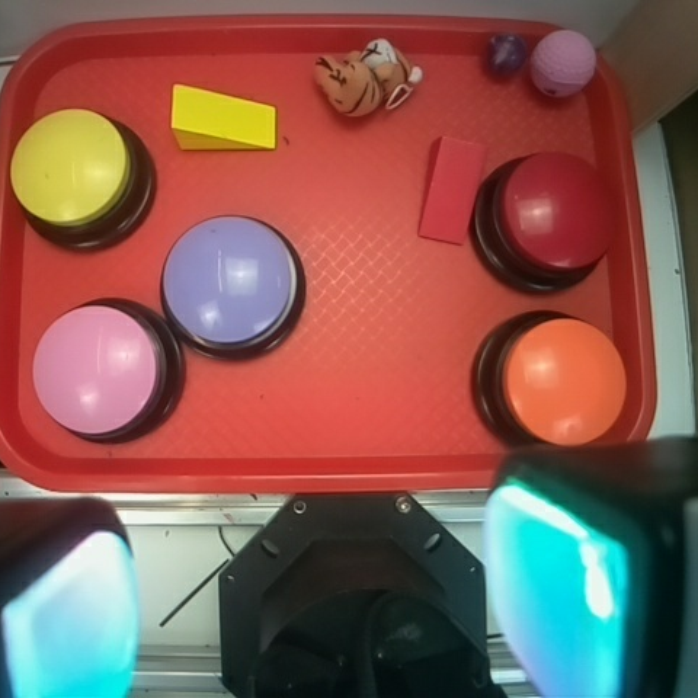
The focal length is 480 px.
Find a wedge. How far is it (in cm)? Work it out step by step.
Pixel: (224, 118)
Opposite edges: (172, 117), (275, 117)
Span in the image = 275 − 172 = 103 px
Actual span ≈ 6.3 cm
Distance = focal length × actual span ÷ span in the image = 480 × 6.3 ÷ 103 = 29.4 cm
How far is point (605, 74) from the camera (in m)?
0.296
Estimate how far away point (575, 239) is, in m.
0.272
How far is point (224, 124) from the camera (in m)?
0.284
